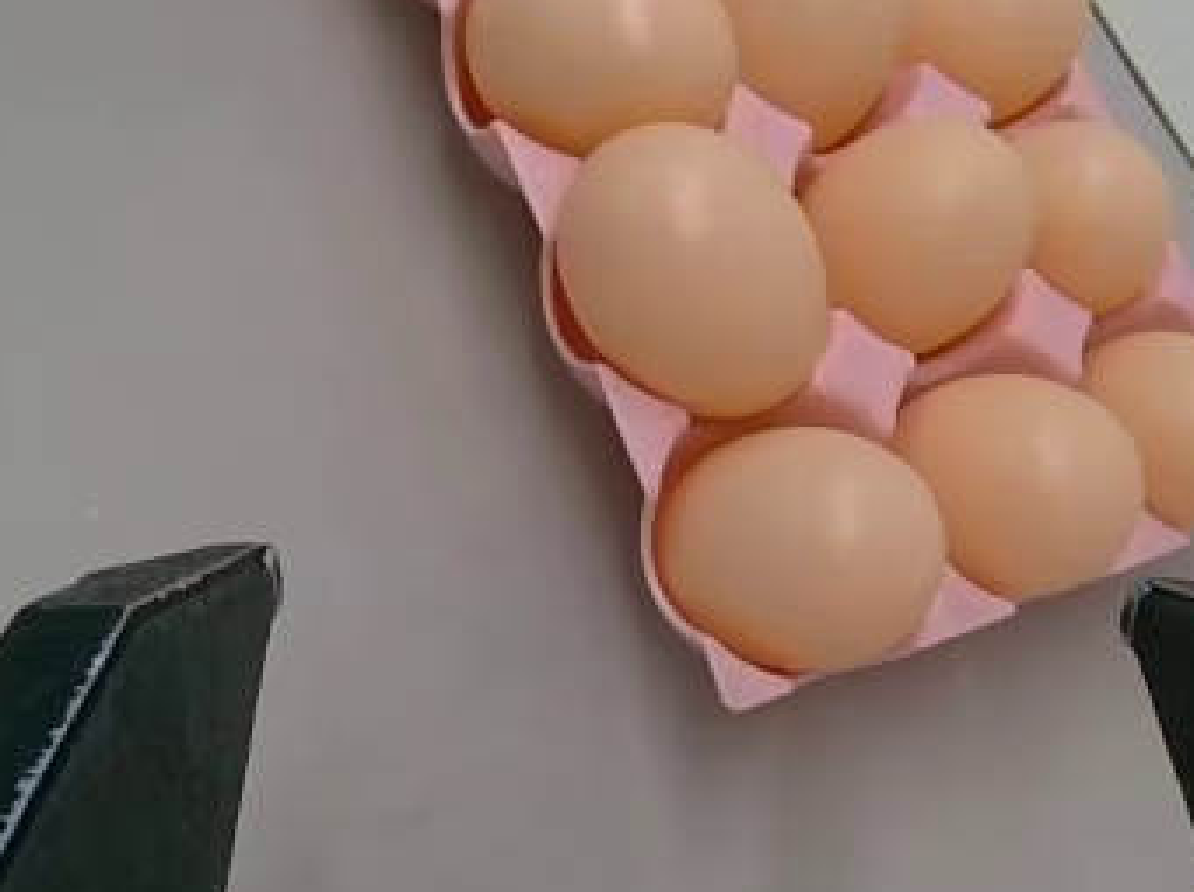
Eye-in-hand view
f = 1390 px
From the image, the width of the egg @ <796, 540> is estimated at 4.4 cm.
